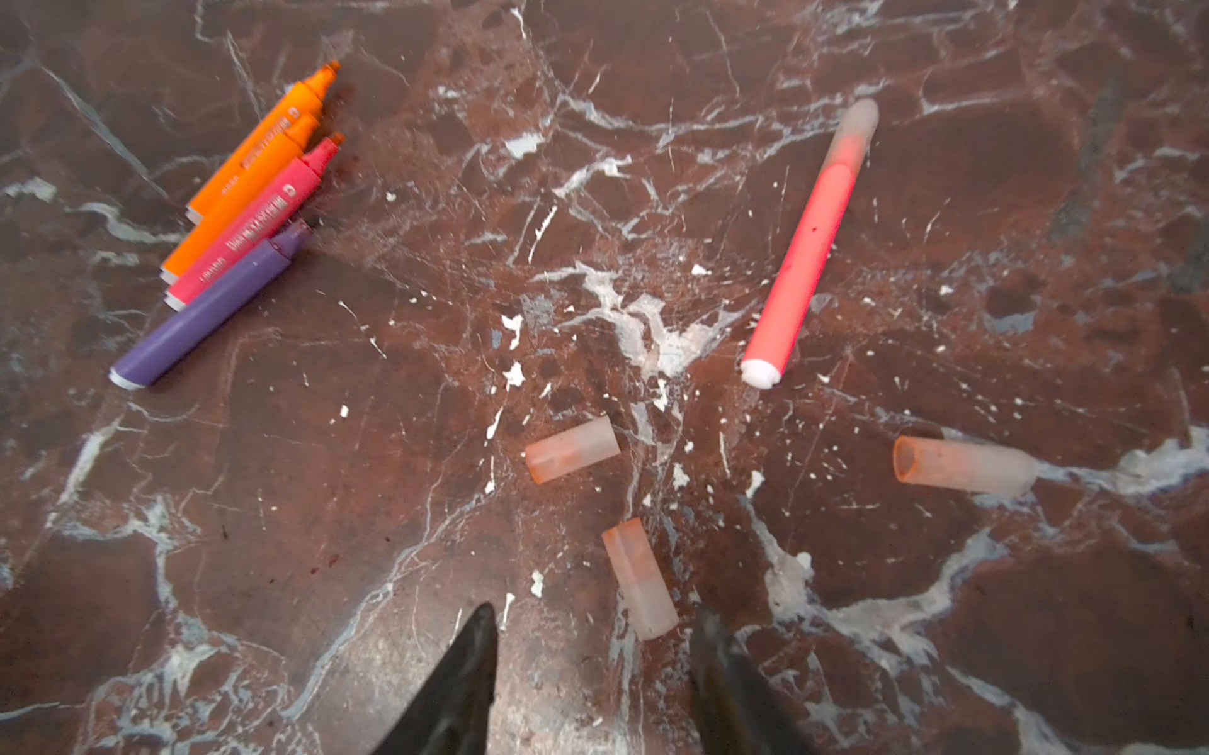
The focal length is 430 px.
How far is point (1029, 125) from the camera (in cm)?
19.0
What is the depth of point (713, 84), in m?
0.22
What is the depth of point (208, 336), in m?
0.23
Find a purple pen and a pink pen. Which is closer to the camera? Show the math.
Purple pen: pixel (210, 307), depth: about 21.7 cm
Pink pen: pixel (808, 241), depth: about 17.5 cm
Depths: 17.5 < 21.7
Answer: pink pen
